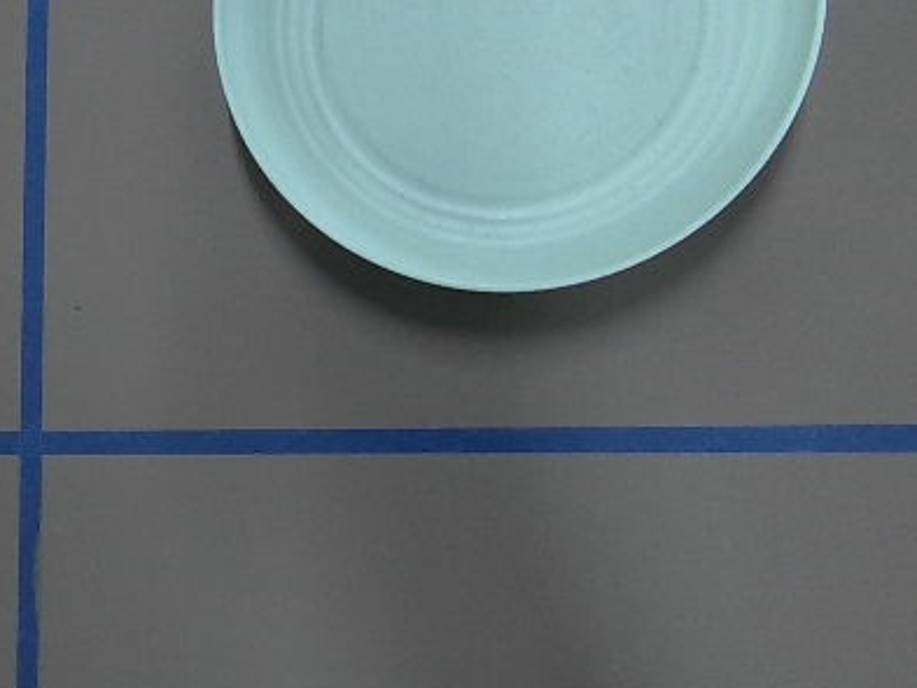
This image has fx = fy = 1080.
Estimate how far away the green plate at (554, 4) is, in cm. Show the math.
Real size ~ 23.2 cm
Endpoints: (213, 4), (824, 4)
Size in the image = 824 - 213 = 611 px
Distance from the camera = focal length * real size / size in the image = 1080 * 23.2 / 611 = 41.0 cm
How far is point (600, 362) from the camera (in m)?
0.42
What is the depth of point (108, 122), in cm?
47.3
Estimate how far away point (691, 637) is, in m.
0.41
